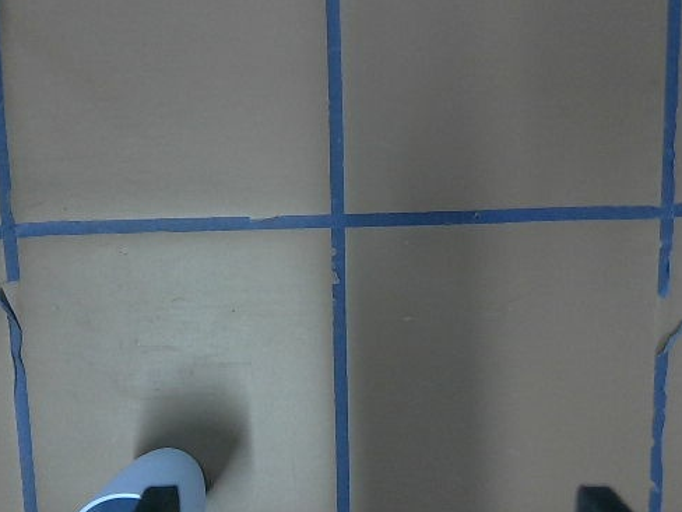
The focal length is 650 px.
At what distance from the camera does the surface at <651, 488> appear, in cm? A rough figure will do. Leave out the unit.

50

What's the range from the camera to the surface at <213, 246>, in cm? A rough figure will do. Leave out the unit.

47

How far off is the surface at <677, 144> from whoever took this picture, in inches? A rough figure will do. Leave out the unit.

19

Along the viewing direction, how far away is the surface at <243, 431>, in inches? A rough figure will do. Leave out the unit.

19

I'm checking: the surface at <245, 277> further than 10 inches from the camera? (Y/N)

Y

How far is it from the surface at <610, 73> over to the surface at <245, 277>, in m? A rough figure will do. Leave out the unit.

0.30

